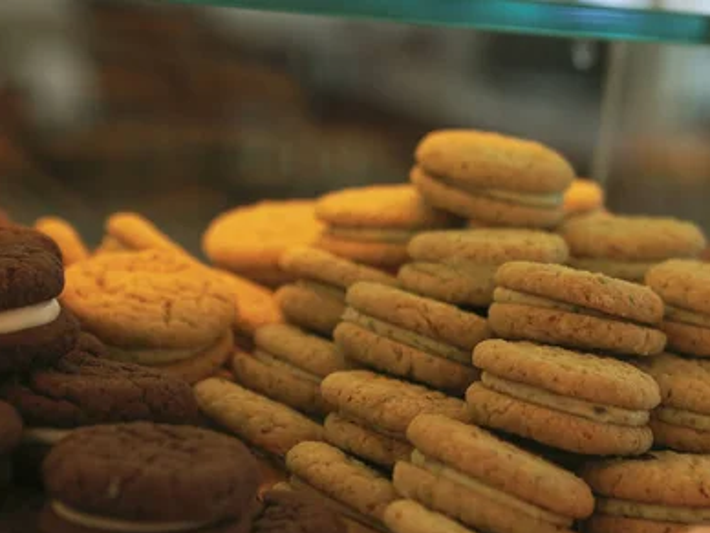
The distance from the camera to the sandwich cookie at (147, 497) is 0.533 m.
Looking at the spot at (524, 500) and the spot at (652, 22), the one further back is the spot at (652, 22).
The distance between the lens and the spot at (282, 414) is 0.733 m.
In this image, the depth of the spot at (621, 239) is roughly 0.762 m.
Between the spot at (524, 500) and the sandwich cookie at (147, 497), the distance is 0.148 m.
